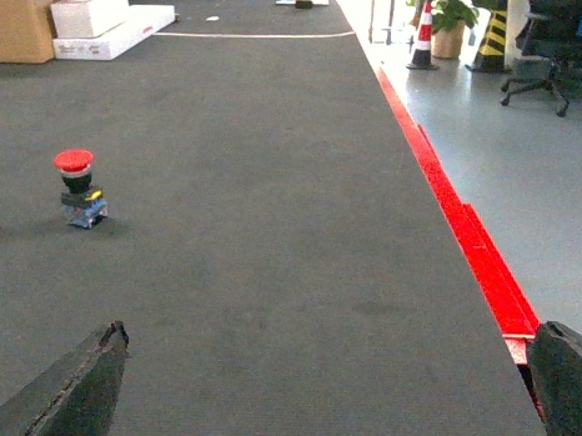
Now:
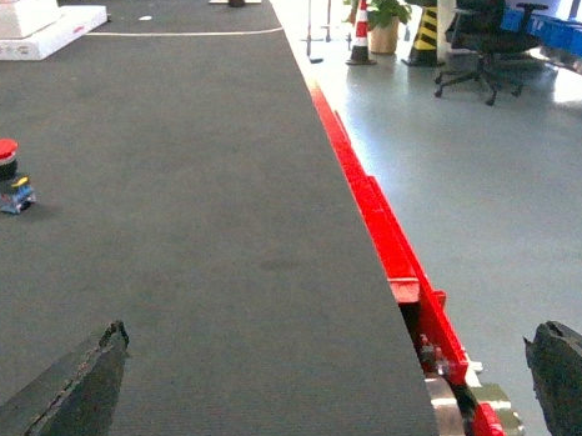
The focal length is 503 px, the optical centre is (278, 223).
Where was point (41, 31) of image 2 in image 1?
[112, 31]
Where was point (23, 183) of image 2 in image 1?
[96, 196]
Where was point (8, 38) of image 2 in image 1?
[80, 37]
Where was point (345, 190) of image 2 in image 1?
[440, 220]
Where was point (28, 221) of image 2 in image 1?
[100, 238]
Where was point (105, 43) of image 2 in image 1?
[173, 43]
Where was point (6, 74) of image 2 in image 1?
[77, 74]
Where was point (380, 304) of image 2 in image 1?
[497, 366]
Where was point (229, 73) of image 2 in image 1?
[301, 79]
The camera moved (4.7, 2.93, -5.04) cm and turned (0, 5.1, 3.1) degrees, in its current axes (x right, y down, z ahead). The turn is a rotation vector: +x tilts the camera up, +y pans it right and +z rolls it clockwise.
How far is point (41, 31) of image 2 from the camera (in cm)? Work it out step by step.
Match in image 1: (112, 31)
Lens distortion: small
With the camera's turn undone = (112, 31) rotated by (0, -5.1, -3.1) degrees = (50, 35)
Disparity in x = 50 - 41 = 9 px, too small to triangulate
Depth by eye: about 126.1 cm
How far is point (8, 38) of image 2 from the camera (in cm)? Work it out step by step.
Match in image 1: (80, 37)
Lens distortion: small
With the camera's turn undone = (80, 37) rotated by (0, -5.1, -3.1) degrees = (16, 42)
Disparity in x = 16 - 8 = 8 px, too small to triangulate
Depth by eye: about 117.8 cm
